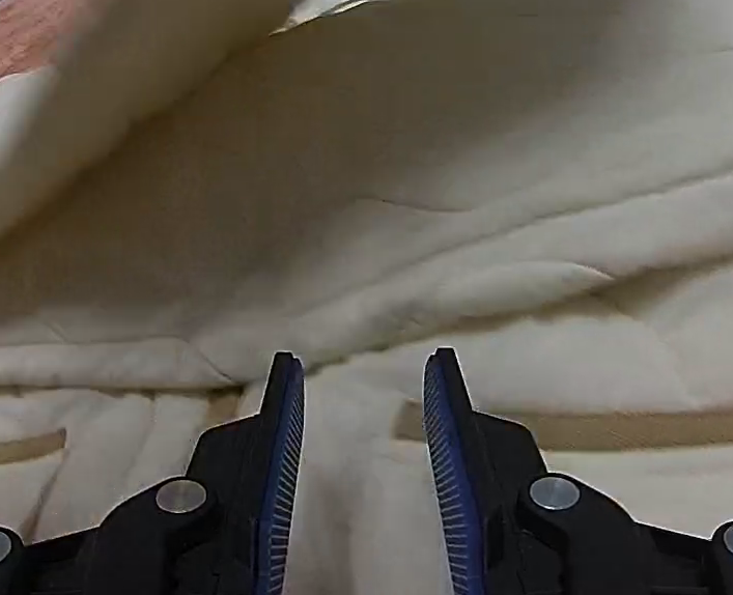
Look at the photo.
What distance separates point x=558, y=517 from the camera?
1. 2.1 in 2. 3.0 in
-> 2
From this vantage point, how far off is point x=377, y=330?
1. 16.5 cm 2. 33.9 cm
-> 1
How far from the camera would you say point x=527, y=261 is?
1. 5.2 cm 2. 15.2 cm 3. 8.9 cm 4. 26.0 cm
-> 2
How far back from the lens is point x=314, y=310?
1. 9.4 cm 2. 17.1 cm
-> 2
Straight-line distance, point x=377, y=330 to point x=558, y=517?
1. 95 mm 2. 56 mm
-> 1
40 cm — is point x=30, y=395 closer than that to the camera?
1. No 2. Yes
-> 2
